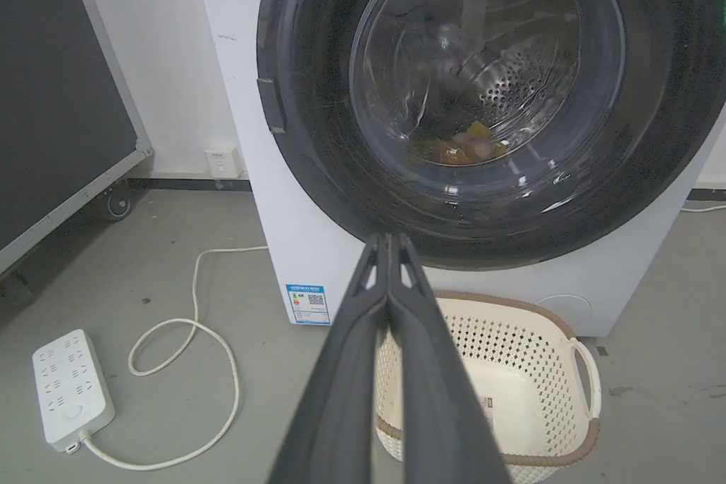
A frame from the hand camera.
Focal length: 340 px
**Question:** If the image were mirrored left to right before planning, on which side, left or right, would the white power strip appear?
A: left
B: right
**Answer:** B

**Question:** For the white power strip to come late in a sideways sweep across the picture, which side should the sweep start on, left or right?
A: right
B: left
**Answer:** A

